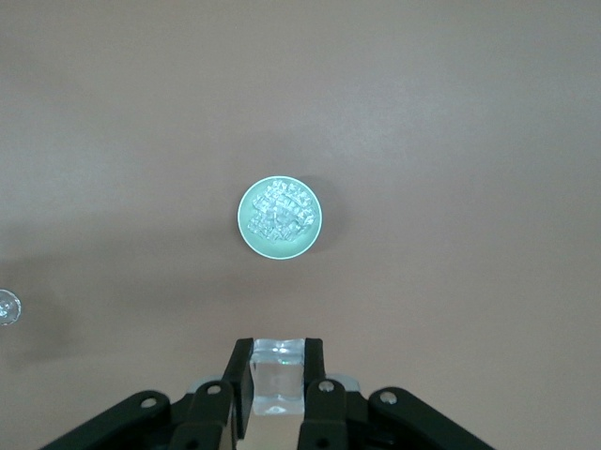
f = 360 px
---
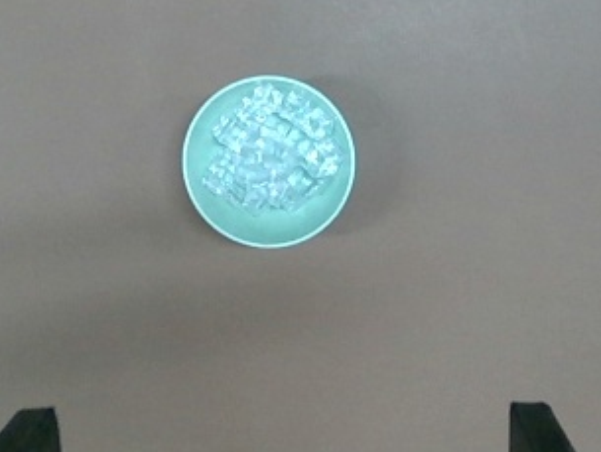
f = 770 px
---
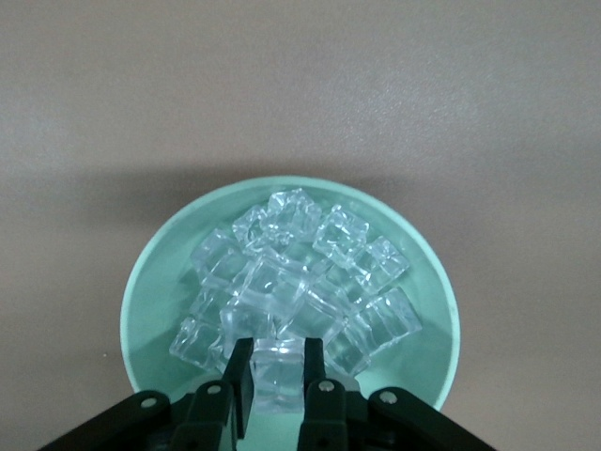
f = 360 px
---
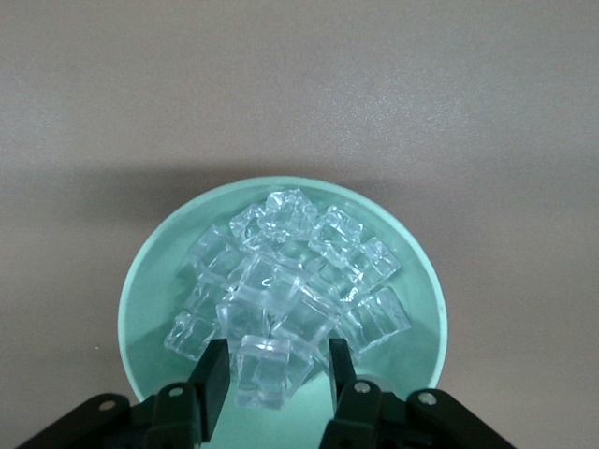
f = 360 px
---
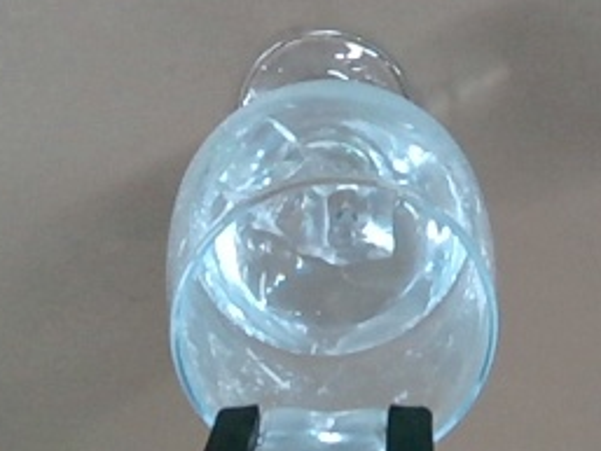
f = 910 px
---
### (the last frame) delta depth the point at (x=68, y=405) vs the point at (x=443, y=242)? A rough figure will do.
23 cm

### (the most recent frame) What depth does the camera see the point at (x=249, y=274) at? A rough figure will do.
18 cm

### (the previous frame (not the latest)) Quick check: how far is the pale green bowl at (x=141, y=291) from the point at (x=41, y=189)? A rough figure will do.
9 cm

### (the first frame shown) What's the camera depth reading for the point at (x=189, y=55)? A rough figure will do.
59 cm

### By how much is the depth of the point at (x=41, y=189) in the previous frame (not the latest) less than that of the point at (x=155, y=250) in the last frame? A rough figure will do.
20 cm

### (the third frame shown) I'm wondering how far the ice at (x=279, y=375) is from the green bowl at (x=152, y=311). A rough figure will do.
6 cm

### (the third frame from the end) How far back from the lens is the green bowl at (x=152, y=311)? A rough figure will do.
15 cm

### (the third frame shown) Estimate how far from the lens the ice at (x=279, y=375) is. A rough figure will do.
15 cm

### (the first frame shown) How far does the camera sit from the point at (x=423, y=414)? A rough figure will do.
10 cm

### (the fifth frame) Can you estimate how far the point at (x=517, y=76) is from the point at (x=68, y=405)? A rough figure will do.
24 cm

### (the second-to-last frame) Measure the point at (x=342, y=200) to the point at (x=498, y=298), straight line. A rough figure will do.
12 cm

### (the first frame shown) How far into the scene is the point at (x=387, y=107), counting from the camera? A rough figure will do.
59 cm

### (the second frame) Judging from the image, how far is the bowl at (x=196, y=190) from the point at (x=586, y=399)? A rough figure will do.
38 cm

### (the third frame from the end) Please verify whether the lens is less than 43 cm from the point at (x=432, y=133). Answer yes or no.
Yes

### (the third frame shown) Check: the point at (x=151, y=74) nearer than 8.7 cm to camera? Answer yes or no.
No

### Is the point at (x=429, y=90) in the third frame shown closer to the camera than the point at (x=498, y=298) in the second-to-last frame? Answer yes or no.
Yes

